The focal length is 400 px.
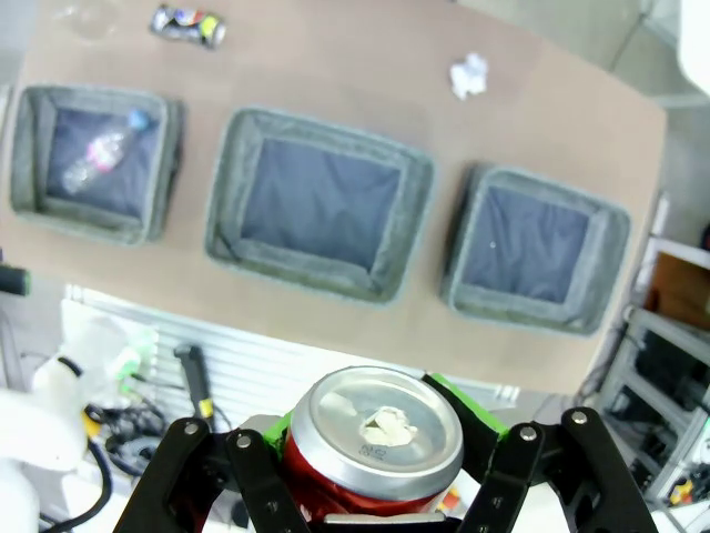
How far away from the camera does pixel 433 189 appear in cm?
53.9

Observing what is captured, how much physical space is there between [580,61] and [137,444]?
3.948 ft

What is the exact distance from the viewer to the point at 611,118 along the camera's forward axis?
579 mm

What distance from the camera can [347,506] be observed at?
91mm

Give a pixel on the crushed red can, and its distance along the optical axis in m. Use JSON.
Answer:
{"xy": [383, 426], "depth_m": 0.106}

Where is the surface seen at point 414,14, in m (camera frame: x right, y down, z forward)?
(0.083, -0.391, 0.522)

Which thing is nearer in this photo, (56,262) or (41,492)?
(56,262)

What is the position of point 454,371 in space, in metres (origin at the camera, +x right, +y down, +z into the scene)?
(0.166, 0.171, 0.682)

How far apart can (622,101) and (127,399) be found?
1.163 metres

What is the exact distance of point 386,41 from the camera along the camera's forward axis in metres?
0.533

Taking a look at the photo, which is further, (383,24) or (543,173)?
(543,173)

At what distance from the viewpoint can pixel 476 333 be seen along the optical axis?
0.666 m

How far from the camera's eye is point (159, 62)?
51.5cm

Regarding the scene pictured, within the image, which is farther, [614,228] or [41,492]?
[41,492]

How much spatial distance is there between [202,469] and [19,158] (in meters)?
0.673

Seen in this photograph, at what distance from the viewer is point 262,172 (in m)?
0.571

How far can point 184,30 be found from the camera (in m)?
0.467

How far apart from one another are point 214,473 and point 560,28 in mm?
1848
